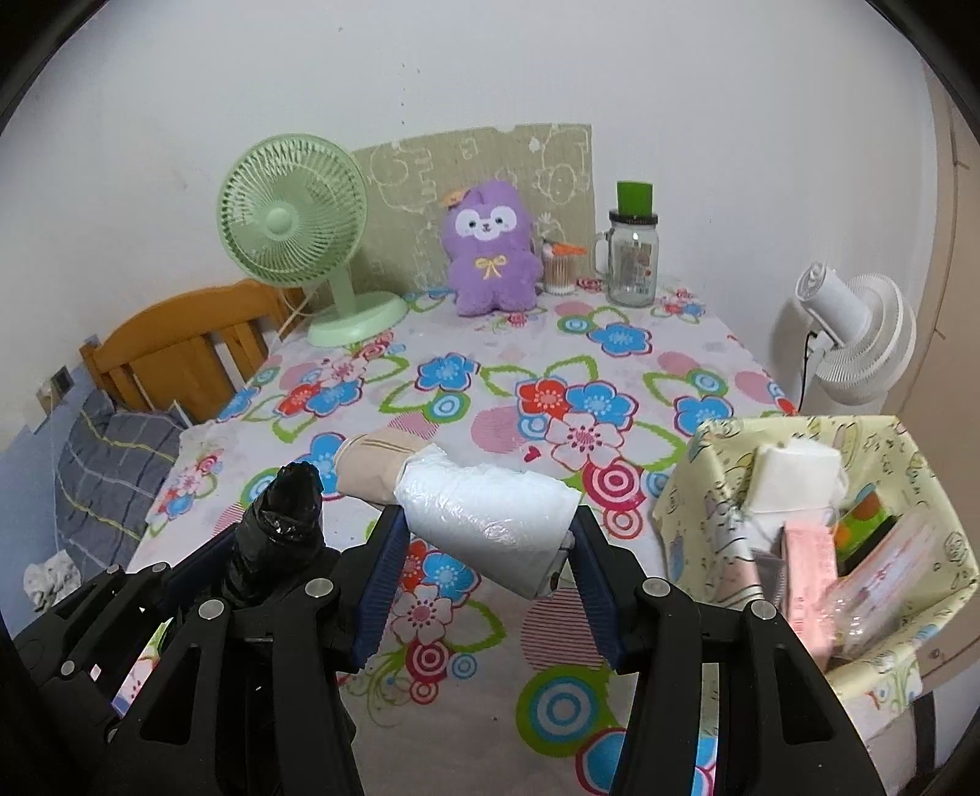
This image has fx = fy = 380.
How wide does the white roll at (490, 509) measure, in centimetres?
roughly 3.2 cm
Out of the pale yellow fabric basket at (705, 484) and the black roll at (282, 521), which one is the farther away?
the pale yellow fabric basket
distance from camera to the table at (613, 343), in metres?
roughly 0.441 m
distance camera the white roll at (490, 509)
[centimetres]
roughly 10.8 cm
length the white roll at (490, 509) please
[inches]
roughly 2.2 in
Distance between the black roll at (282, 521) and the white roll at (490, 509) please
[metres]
roughly 0.066 m
